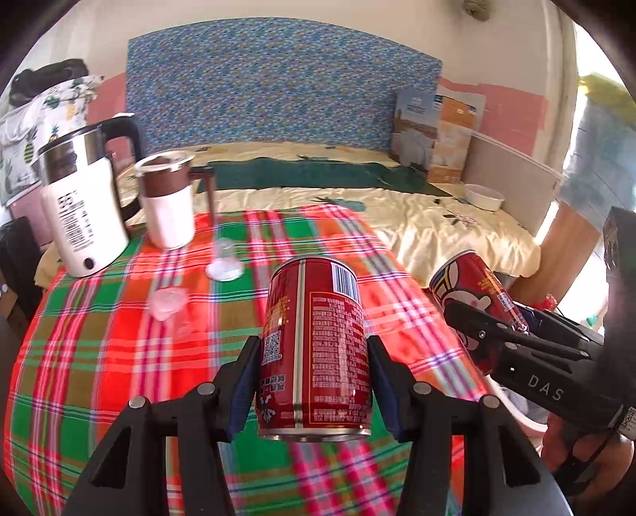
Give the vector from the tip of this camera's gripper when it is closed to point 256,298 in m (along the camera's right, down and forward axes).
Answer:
(-0.067, -0.011, 0.144)

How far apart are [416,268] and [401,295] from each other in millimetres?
436

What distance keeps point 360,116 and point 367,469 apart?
1597 mm

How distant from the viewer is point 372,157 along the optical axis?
51.12 inches

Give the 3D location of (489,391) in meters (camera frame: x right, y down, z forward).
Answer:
(0.194, 0.127, 0.199)

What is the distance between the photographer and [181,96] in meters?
0.92

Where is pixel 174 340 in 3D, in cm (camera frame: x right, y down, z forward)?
(-14.3, 6.4, 21.3)

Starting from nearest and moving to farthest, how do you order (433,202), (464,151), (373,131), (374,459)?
1. (374,459)
2. (433,202)
3. (464,151)
4. (373,131)

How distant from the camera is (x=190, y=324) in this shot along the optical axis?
0.758 ft

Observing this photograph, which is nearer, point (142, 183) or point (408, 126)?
point (142, 183)

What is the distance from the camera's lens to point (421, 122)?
1034 mm

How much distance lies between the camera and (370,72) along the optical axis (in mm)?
1051

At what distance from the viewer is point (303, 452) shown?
0.15m

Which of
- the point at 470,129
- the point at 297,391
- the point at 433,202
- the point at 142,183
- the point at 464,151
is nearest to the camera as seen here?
the point at 297,391

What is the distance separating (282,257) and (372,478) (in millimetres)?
286

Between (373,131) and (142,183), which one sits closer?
(142,183)

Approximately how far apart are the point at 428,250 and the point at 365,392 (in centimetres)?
66.5

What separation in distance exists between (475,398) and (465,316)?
13.6 centimetres

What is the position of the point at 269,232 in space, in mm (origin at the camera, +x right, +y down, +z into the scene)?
(-74, -74, 385)

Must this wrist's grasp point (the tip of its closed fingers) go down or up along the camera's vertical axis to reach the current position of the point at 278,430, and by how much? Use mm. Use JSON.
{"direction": "down", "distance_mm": 21}

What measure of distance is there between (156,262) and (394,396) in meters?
0.35

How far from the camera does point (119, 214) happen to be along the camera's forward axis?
293mm

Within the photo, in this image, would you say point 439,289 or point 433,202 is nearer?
point 439,289

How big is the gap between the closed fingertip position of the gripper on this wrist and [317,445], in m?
0.10

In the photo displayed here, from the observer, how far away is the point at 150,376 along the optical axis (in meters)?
0.18

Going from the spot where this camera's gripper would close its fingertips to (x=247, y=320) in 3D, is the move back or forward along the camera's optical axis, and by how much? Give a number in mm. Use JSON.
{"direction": "forward", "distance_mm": 117}

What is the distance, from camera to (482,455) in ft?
0.14
